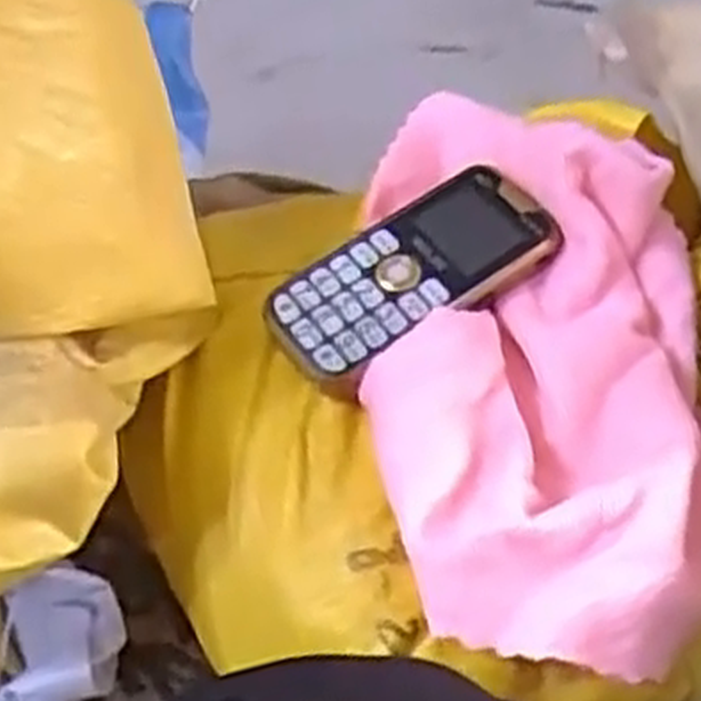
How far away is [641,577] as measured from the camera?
0.399 metres

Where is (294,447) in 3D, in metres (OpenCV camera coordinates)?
(-0.022, 0.039, 0.468)

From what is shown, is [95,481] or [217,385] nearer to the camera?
[95,481]

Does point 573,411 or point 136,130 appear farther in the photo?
point 573,411

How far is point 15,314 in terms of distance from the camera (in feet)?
1.406

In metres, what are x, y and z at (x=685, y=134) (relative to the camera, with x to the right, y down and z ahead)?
(0.163, -0.105, 0.545)

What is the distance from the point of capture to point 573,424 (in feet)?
1.529

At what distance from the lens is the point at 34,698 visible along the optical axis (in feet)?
1.629

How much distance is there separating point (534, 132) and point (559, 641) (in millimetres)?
216

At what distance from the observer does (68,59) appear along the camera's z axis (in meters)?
0.418

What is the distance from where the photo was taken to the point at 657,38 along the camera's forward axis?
0.577 metres

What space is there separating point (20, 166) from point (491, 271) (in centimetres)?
19.9

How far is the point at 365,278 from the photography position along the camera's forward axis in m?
0.486

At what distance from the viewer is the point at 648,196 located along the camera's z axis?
0.488m

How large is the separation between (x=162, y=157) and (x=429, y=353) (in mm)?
129

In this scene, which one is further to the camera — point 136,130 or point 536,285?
point 536,285

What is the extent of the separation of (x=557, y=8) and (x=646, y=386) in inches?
48.78

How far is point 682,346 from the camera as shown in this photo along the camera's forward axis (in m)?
0.488

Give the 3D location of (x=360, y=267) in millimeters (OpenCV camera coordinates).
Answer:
(4, -35, 490)

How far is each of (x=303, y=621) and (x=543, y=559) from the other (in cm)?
9.6

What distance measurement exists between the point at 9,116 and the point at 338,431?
172 millimetres
